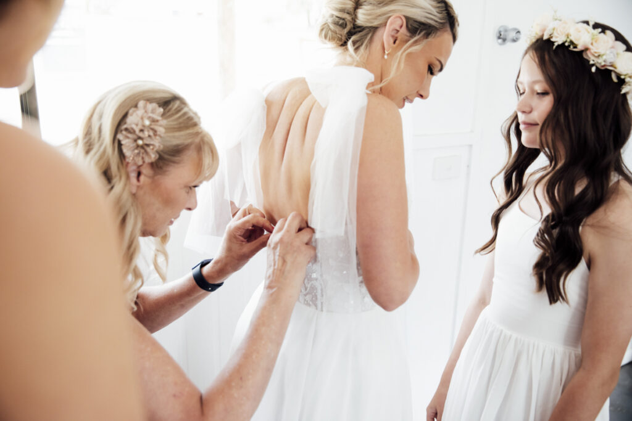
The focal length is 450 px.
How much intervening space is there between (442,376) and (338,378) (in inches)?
20.1

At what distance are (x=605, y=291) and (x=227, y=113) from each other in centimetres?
95

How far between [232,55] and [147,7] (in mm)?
300

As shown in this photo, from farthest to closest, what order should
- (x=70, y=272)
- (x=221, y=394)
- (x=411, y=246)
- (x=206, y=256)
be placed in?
1. (x=206, y=256)
2. (x=411, y=246)
3. (x=221, y=394)
4. (x=70, y=272)

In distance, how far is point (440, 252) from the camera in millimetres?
2137

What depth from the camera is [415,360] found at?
2219mm

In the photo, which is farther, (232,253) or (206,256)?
(206,256)

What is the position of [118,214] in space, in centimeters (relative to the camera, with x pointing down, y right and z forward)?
(1, -33, 74)

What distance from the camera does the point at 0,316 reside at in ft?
0.83

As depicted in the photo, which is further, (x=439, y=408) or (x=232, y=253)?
(x=439, y=408)

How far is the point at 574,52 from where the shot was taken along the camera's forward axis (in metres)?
1.09

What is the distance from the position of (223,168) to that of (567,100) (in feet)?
2.87

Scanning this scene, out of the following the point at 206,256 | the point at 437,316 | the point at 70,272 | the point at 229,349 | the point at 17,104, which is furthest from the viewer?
the point at 437,316

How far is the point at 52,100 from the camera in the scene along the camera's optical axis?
1.27 meters

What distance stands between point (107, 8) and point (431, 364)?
2078mm

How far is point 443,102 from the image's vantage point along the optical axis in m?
1.92

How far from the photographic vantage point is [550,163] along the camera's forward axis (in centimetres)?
117

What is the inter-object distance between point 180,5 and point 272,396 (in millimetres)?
1230

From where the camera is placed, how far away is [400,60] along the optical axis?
1.01 meters

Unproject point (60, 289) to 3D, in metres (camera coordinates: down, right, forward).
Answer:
(0.05, -0.15, 0.27)

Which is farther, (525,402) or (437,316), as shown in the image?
(437,316)

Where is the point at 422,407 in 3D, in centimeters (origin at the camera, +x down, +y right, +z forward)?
(101, 55, 229)

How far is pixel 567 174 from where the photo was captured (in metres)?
1.08
